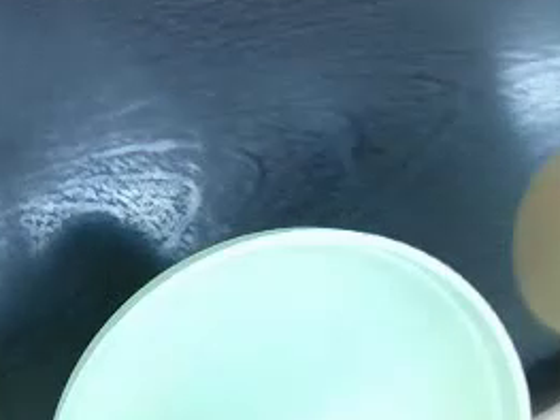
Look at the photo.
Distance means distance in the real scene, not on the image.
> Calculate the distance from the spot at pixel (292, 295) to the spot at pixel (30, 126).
16.5 cm
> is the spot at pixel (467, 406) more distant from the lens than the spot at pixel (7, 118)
No
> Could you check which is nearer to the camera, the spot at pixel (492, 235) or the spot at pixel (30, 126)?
The spot at pixel (30, 126)
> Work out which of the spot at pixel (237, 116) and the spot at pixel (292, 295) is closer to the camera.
The spot at pixel (292, 295)
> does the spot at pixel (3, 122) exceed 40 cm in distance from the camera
No
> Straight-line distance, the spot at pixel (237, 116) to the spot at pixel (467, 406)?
17.5 cm
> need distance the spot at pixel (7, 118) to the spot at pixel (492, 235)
23.4 cm
